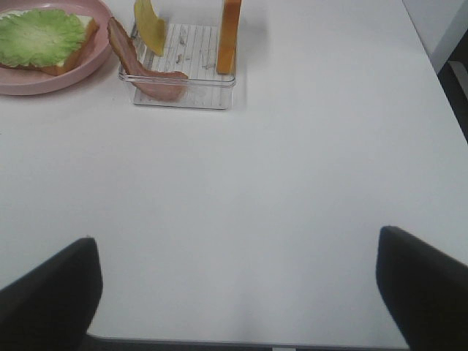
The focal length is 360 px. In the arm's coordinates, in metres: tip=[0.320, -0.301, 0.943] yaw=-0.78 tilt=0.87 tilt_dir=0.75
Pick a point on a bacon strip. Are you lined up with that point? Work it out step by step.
Bacon strip: pixel (121, 43)
Spot straight below the gripper: (214, 323)
Gap right in the image: about -0.110 m
Gap up in the image: about 0.283 m
Image right, in the arm's axes = (cos(yaw), sin(yaw)) = (cos(-0.78), sin(-0.78)) = (0.711, -0.703)
Image up, in the arm's axes = (-sin(yaw), cos(yaw)) = (0.703, 0.711)
Move = gap right * image right + gap up * image up = -0.110 * (0.711, -0.703) + 0.283 * (0.703, 0.711) = (0.121, 0.279) m
Target = tip + move = (0.320, -0.301) + (0.121, 0.279) = (0.441, -0.022) m
Distance to move = sqrt(0.121^2 + 0.279^2) = 0.304 m
Lined up (within 0.02 m)? 0.304 >= 0.02, so no
